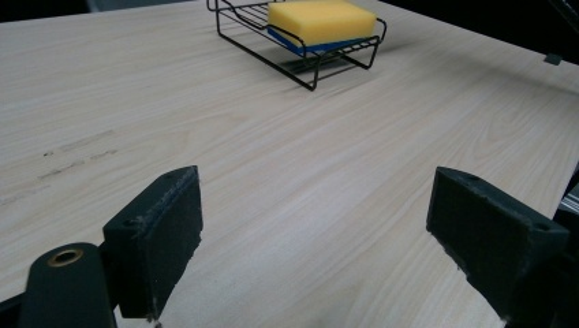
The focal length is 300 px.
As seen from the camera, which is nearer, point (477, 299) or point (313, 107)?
point (477, 299)

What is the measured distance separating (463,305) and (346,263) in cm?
7.1

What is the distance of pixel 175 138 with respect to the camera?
256 millimetres

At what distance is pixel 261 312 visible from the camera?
0.160m

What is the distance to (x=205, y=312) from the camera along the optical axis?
15.7cm

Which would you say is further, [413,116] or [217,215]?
[413,116]

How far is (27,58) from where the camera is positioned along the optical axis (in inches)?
13.08

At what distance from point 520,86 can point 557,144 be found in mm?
131

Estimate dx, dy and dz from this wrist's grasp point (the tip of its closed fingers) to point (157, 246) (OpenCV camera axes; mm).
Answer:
(-41, 12, -44)

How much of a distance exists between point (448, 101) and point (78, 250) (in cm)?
37.9

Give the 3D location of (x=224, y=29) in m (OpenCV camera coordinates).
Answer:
(-0.099, -0.204, 0.447)

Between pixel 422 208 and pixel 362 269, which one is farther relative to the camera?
pixel 422 208

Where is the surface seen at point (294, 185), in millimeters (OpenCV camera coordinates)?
(4, 16, 229)

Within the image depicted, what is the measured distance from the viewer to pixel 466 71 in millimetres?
415

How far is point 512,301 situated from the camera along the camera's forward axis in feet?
0.221

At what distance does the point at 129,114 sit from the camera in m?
0.275

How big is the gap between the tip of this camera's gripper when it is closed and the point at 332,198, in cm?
11.3

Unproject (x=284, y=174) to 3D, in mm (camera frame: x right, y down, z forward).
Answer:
(-4, 8, 237)

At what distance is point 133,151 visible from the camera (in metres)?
0.240

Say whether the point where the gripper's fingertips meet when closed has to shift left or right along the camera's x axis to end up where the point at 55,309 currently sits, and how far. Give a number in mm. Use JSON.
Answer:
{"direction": "left", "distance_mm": 48}

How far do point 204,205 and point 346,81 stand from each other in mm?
238

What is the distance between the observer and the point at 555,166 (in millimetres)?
276

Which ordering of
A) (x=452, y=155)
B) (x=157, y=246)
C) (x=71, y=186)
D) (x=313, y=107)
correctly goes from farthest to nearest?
(x=313, y=107)
(x=452, y=155)
(x=71, y=186)
(x=157, y=246)

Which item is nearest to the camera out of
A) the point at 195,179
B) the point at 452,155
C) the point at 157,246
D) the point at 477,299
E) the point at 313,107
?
the point at 157,246

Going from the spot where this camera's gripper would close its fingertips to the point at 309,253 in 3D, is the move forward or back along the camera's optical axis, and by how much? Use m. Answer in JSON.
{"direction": "forward", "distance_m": 0.074}

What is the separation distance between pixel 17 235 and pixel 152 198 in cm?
16.9

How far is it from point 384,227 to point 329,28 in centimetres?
22.7
